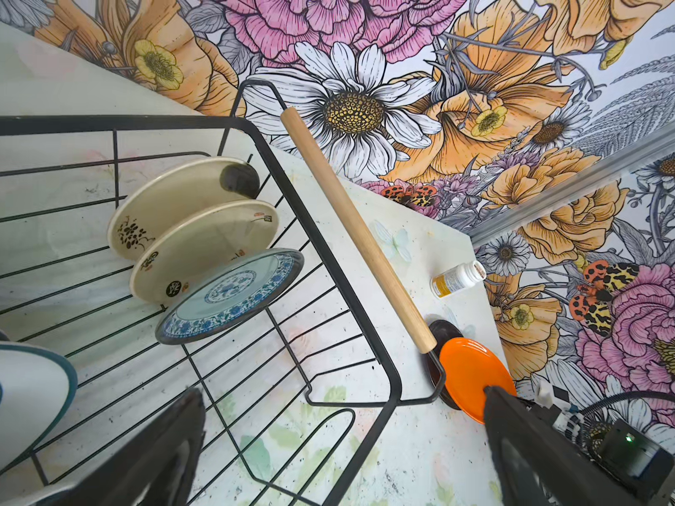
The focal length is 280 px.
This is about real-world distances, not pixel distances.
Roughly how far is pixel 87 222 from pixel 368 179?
0.476 m

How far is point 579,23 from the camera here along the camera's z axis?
37.8 cm

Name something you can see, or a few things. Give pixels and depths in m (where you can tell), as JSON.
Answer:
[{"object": "dish rack", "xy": [83, 122]}, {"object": "cream plates", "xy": [210, 246]}, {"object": "blue-patterned plate", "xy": [232, 298], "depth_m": 0.325}]

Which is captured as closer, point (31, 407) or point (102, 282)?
point (31, 407)

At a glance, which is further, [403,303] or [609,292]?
[609,292]

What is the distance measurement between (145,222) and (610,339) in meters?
0.850

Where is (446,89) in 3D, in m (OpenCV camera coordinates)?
(0.178, -0.249, 0.450)

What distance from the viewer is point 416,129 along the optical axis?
51.5 centimetres

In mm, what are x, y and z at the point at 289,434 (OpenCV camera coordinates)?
(-57, 202, 348)

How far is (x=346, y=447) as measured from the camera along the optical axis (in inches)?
15.03

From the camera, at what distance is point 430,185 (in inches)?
25.92

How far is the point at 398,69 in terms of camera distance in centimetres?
41.9

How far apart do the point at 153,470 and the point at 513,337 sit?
0.864m

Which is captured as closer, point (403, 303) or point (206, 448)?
point (403, 303)

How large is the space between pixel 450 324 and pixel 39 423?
0.576m

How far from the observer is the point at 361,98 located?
45.5 cm

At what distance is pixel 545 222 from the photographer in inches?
28.58

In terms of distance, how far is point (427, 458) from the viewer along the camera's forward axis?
44.9cm
